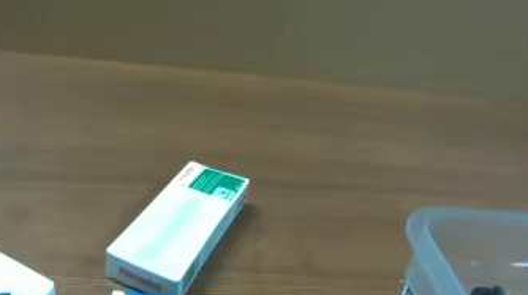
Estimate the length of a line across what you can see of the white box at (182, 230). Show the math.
True span ~ 5.0 cm
Opposite edges: (148, 208), (211, 250)
Apparent span = sqrt((211 - 148)**2 + (250 - 208)**2) = 76 px
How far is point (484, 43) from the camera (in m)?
0.623
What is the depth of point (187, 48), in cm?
60.5
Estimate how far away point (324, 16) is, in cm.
59.3
